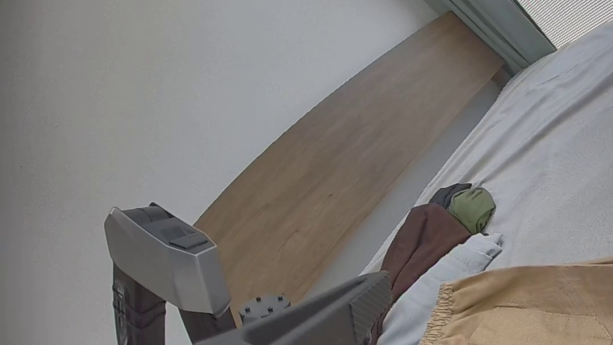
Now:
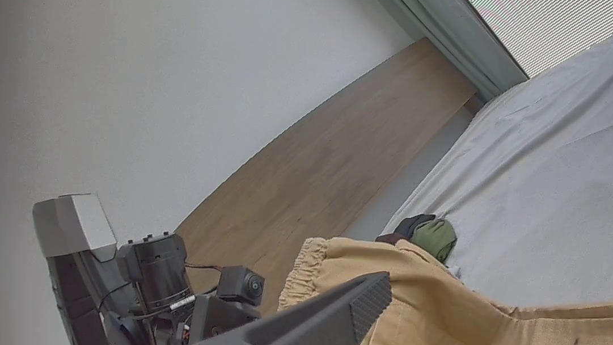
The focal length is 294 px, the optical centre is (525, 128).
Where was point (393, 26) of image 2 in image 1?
[417, 1]
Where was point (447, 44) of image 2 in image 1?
[472, 17]
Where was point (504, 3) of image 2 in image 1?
out of view
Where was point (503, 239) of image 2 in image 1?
[547, 204]
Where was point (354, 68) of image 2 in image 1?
[380, 44]
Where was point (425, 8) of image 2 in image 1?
out of view
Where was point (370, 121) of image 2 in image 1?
[398, 96]
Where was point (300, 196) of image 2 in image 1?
[331, 172]
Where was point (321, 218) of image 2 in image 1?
[353, 193]
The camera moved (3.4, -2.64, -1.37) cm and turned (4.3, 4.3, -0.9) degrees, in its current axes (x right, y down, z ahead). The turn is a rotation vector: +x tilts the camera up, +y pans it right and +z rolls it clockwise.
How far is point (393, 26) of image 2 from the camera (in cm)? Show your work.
Match in image 1: (417, 1)
Lens distortion: too large to triangulate
Depth by eye ≈ 137.1 cm
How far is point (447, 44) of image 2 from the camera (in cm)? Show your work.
Match in image 1: (472, 17)
Lens distortion: small
Without the rotation = (472, 17) rotated by (-4.3, -4.3, 0.9) degrees = (452, 39)
Shift in x = 452 - 447 = 5 px, too small to triangulate
Depth by eye ≈ 135.8 cm
